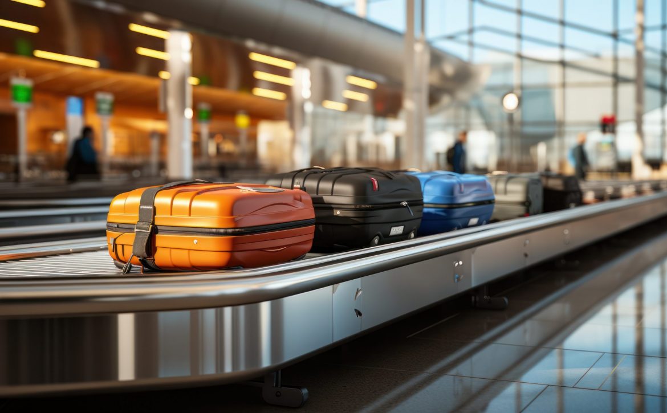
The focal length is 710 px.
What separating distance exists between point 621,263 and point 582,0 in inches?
954

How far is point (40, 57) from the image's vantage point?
14.3 meters

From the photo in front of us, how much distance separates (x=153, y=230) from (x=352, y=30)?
13472mm

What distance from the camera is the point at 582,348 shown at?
11.8 ft

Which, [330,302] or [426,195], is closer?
[330,302]

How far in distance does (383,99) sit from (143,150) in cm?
1086

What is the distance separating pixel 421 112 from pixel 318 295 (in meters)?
10.5

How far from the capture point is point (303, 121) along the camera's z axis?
19344 mm

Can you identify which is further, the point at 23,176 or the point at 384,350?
the point at 23,176

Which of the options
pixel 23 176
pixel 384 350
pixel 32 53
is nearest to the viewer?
pixel 384 350

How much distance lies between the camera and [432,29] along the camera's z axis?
28.3 m

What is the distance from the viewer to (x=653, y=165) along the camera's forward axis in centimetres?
2720

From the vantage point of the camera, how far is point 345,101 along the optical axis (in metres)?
22.6

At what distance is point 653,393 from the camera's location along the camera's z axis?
2.83 m

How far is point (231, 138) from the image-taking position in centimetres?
3297

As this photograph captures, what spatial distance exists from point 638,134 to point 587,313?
21.1 m

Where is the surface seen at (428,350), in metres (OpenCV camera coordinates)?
(0.49, 0.74, 3.60)

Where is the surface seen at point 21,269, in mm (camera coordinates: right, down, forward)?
(-1300, 264, 2938)

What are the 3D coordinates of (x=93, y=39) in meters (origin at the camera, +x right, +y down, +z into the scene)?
(-4.01, -2.81, 11.81)

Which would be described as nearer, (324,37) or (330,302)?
(330,302)

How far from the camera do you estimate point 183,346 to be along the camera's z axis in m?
2.38

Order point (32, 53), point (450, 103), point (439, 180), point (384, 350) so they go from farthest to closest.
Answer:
point (450, 103)
point (32, 53)
point (439, 180)
point (384, 350)

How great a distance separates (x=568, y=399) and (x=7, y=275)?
2.21 m
